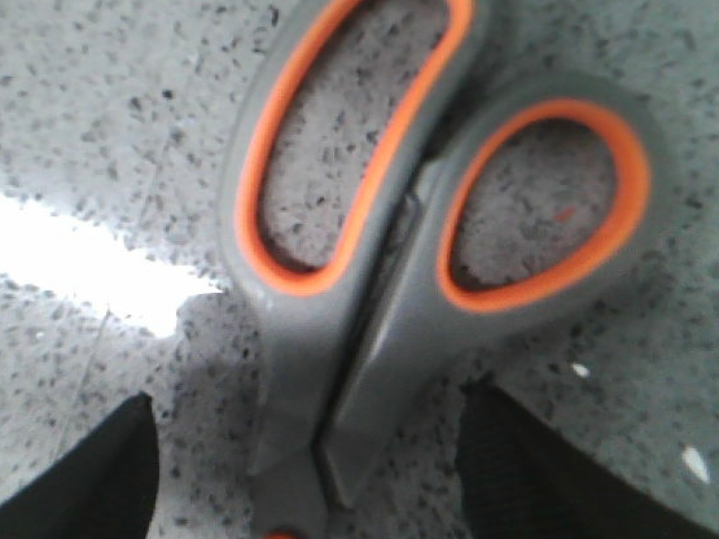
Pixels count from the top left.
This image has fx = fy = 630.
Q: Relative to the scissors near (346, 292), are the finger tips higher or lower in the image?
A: The finger tips are lower in the image.
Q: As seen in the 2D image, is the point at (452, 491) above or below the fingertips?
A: The point at (452, 491) appears below the fingertips in the 2D image.
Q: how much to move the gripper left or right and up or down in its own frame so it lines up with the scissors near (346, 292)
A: Go 0.006m right and 0.024m up.
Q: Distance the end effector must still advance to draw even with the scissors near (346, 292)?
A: I'd say 0.011m.
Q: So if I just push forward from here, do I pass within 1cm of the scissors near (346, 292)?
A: No.
